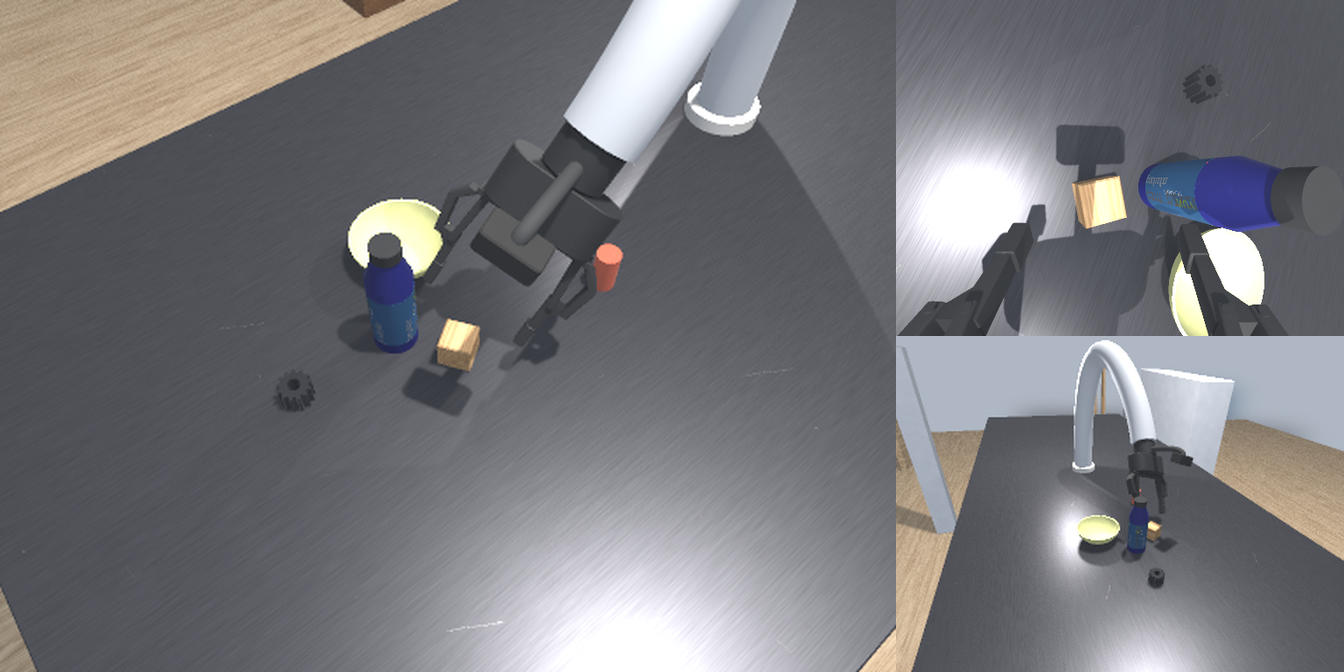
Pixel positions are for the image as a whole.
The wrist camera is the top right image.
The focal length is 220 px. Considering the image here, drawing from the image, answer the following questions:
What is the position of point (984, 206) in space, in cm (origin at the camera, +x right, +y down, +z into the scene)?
(-10.4, 3.0, 17.0)

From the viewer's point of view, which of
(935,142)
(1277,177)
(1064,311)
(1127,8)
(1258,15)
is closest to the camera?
(1277,177)

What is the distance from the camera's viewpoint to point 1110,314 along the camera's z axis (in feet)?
0.664

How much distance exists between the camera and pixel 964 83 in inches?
6.62

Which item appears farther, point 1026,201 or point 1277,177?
point 1026,201

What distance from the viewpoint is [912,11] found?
0.520 ft

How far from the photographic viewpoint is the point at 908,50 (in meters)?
0.157

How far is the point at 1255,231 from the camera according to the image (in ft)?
0.889

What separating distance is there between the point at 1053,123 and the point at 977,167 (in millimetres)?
67

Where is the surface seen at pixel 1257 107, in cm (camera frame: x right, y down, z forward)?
(17.2, -7.6, 27.8)

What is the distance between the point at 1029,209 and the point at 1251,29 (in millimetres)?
333

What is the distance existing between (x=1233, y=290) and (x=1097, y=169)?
7.74 inches

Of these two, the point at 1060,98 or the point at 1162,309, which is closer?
the point at 1060,98

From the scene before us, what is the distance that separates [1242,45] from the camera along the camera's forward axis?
0.897 ft

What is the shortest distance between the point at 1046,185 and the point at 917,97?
0.359 ft

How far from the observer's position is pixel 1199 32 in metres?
0.250

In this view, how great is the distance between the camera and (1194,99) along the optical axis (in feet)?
0.774
